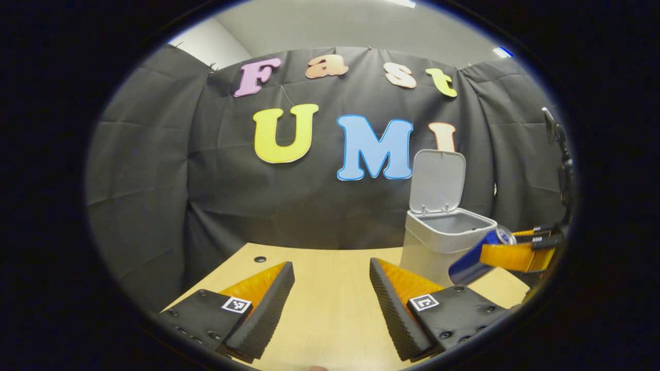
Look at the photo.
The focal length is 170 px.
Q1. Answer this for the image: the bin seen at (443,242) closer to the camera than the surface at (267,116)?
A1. yep

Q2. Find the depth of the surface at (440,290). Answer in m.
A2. The range from the camera to the surface at (440,290) is 0.066 m.

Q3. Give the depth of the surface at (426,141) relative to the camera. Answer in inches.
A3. Looking through the camera, the surface at (426,141) is about 29.9 in away.

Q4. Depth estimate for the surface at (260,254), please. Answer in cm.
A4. From the viewpoint of this photo, the surface at (260,254) is 73.8 cm away.

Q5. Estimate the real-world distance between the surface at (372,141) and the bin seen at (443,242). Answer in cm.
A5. The 3D distance between the surface at (372,141) and the bin seen at (443,242) comes to 61.0 cm.

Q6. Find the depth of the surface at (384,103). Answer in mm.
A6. From where the picture was taken, the surface at (384,103) is about 749 mm away.

